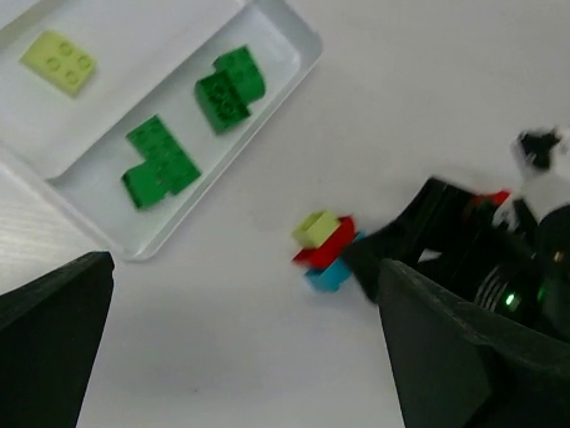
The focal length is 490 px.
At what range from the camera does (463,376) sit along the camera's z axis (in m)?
0.09

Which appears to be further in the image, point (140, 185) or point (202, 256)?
point (202, 256)

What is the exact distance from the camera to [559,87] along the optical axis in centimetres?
67.6

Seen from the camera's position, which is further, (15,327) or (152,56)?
(152,56)

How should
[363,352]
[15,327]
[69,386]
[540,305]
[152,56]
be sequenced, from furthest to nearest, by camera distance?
[363,352] > [152,56] > [540,305] > [69,386] > [15,327]

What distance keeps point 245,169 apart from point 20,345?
1.187 ft

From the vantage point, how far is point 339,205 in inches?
19.38

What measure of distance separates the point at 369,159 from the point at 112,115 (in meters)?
0.26

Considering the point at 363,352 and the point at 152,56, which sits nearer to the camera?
the point at 152,56

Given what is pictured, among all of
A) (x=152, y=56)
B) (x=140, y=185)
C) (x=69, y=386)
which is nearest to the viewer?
(x=69, y=386)

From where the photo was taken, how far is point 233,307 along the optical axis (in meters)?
0.43

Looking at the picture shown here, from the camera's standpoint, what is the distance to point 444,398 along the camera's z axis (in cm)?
9.5

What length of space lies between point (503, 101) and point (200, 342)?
18.64 inches

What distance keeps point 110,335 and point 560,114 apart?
0.63m

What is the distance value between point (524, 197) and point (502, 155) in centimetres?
29.3

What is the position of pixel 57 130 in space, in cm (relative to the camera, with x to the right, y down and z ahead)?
(-17.7, -6.5, 37.3)

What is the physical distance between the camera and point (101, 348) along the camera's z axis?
0.38 metres

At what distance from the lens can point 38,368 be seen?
0.10 metres

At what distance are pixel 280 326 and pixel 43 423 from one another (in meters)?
0.35

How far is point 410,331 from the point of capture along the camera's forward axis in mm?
117

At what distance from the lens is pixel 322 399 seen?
0.46 m

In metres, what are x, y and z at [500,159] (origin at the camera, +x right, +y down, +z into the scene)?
(0.263, -0.067, 0.607)

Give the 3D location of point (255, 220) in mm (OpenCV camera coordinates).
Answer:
(-28, 6, 448)
